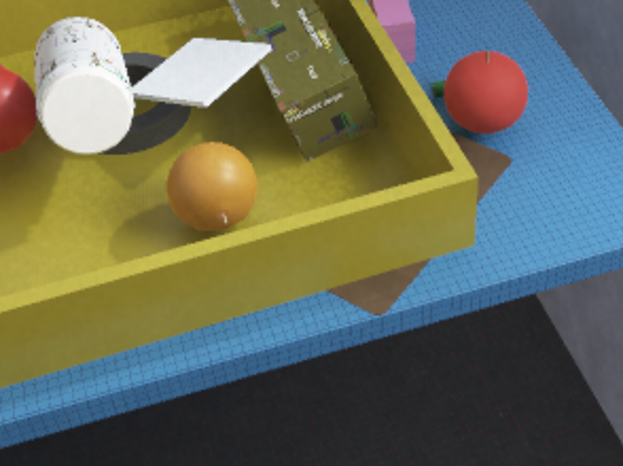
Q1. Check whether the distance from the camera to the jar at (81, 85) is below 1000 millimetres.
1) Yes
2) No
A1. 1) Yes

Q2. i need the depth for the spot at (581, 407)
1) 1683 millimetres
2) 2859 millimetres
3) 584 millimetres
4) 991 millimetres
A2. 1) 1683 millimetres

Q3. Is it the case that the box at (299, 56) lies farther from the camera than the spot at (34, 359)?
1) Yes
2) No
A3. 1) Yes

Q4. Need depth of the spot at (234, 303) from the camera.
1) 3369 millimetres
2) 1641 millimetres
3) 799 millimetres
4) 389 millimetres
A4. 3) 799 millimetres

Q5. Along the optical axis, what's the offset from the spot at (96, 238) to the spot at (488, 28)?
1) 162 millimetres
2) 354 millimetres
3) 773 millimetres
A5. 1) 162 millimetres

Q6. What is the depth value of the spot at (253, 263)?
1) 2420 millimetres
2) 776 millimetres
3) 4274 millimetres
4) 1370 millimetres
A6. 2) 776 millimetres

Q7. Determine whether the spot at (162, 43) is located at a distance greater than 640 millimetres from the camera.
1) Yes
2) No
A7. 1) Yes

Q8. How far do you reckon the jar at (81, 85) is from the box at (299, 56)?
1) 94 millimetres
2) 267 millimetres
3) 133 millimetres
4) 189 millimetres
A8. 4) 189 millimetres

